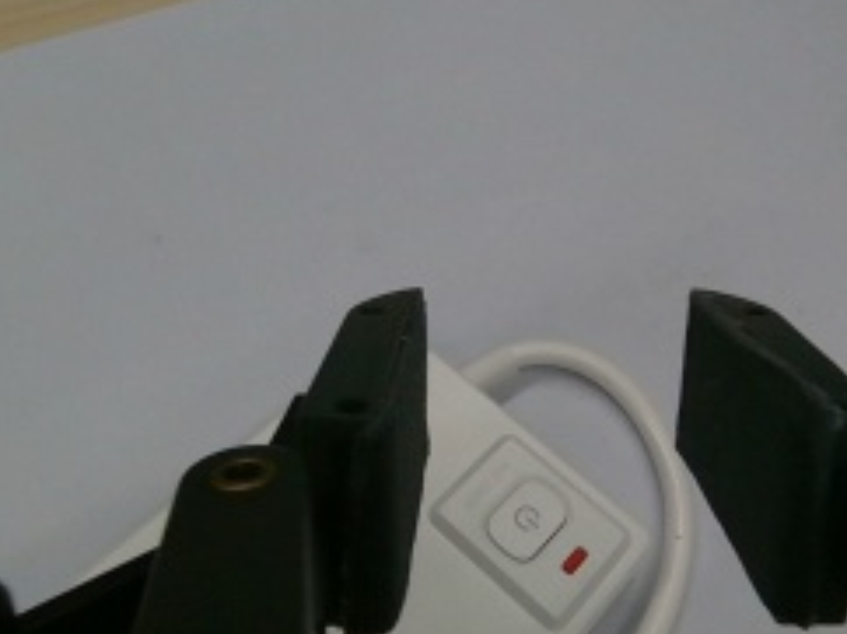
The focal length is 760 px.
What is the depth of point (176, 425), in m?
0.205
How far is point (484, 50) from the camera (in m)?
0.300
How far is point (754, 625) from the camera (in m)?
0.188
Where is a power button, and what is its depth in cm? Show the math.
Location: (526, 520)
Opposite edges: (500, 546), (554, 491)
Apparent size = √((554 − 500)² + (546 − 491)²) = 77 px
Physical size ≈ 1.7 cm
Depth = focal length × physical size / apparent size = 760 × 1.7 / 77 = 16.8 cm
